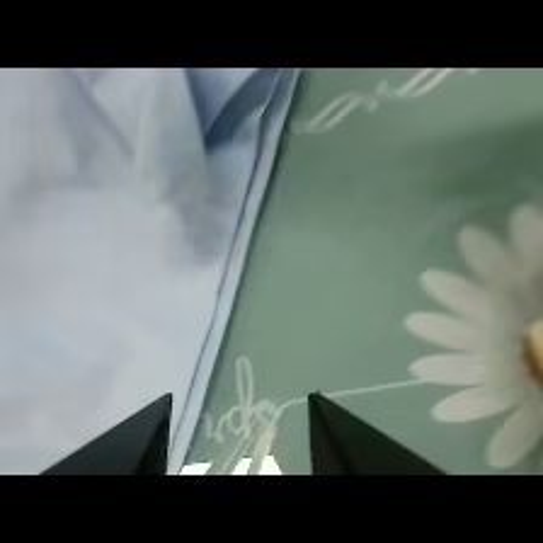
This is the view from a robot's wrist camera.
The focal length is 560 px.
From the camera, how far is the surface at (313,267) in cm?
Answer:
23.4 centimetres
From the camera, how far is the surface at (49,423) in cm?
Answer:
33.5 centimetres
From the camera, how far is the surface at (369,323) in cm?
Answer:
23.1 centimetres
From the camera, how far is the surface at (54,231) in cm?
Answer:
28.1 centimetres
